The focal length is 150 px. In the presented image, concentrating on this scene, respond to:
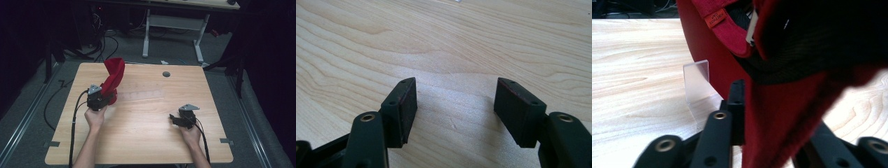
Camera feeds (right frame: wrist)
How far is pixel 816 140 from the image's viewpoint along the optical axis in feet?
0.185

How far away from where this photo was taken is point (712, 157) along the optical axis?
0.050 metres
